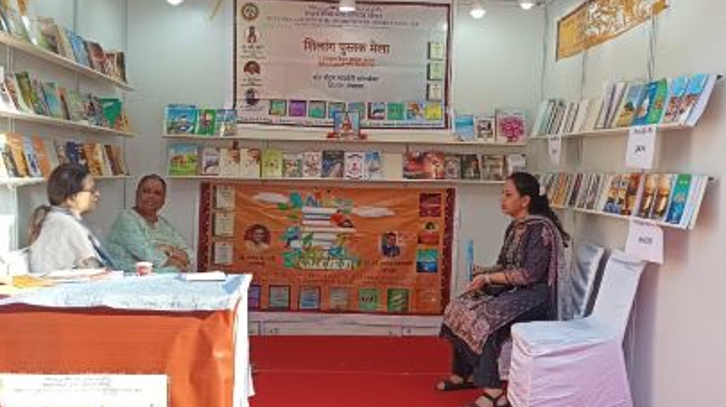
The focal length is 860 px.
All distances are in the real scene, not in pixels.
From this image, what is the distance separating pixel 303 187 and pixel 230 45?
129cm

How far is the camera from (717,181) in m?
3.91

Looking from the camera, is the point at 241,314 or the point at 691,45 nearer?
the point at 241,314

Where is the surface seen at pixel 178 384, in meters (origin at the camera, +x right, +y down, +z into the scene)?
(-0.67, 0.66, 3.15)

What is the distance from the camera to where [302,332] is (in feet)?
23.3

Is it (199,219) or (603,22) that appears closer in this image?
(603,22)

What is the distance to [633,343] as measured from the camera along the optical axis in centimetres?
484

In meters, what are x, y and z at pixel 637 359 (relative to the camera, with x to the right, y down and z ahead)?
(1.56, 0.89, 4.80)

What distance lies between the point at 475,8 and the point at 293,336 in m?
3.00

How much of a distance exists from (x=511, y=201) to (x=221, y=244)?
9.29 feet

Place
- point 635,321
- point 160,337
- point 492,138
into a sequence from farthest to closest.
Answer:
point 492,138
point 635,321
point 160,337

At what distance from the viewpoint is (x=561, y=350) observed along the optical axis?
4.49 meters

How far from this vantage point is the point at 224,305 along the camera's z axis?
3.15m

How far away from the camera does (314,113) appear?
22.8 ft

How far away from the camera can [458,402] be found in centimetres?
515

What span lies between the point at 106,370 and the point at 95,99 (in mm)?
3297

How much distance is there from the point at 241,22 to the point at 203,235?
176cm

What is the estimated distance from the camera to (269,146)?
711 centimetres

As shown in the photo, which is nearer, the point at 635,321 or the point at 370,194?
the point at 635,321

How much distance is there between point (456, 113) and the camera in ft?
23.3

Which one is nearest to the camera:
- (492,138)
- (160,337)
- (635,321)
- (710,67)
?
(160,337)

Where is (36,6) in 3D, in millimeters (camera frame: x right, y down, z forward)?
(-1905, -1154, 5128)

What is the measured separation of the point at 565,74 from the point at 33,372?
4.59 meters
